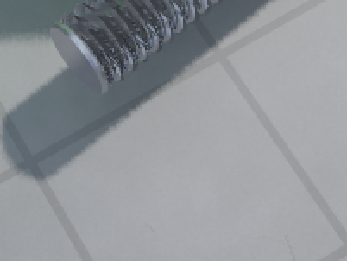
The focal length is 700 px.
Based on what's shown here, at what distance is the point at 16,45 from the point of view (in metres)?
0.178

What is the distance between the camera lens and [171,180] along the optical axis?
175mm

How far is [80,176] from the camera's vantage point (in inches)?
6.76

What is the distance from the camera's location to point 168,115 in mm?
179
